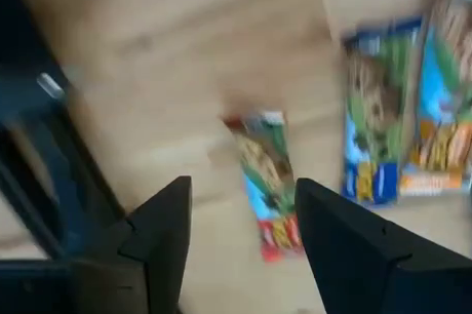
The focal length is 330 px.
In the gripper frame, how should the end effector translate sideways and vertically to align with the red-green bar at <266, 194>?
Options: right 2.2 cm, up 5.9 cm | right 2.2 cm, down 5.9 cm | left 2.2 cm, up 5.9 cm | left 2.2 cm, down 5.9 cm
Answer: right 2.2 cm, down 5.9 cm
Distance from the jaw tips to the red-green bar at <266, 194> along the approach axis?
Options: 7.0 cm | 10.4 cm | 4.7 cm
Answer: 10.4 cm
